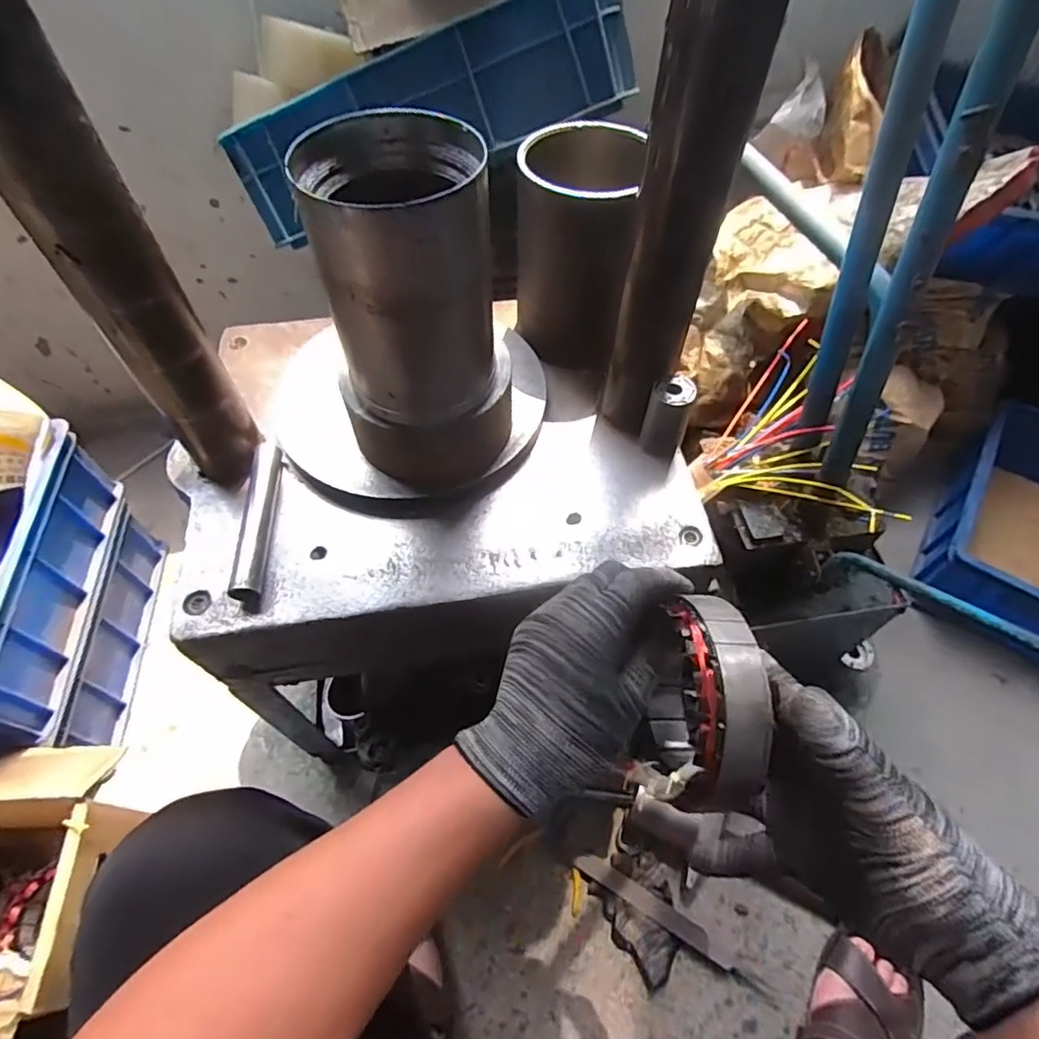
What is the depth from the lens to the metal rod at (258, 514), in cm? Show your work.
Opposite edges: (274, 437), (241, 605)
True size parallel to the image plane ≈ 15.1 cm
Size in pixels = √((274 − 241)² + (605 − 437)²) = 171 px
Focal length ≈ 580 px
Distance = focal length × true size / size in pixels = 580 × 15.1 / 171 = 51.2 cm
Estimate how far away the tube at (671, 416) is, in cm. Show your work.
Opposite edges: (681, 373), (653, 456)
True size parallel to the image plane ≈ 8.2 cm
Size in pixels = √((681 − 653)² + (456 − 373)²) = 88 px
Distance = focal length × true size / size in pixels = 580 × 8.2 / 88 = 54.0 cm
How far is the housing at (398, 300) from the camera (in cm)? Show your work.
Opposite edges: (373, 108), (469, 484)
True size parallel to the image plane ≈ 30.3 cm
Size in pixels = √((469 − 373)² + (484 − 108)²) = 388 px
Distance = focal length × true size / size in pixels = 580 × 30.3 / 388 = 45.3 cm
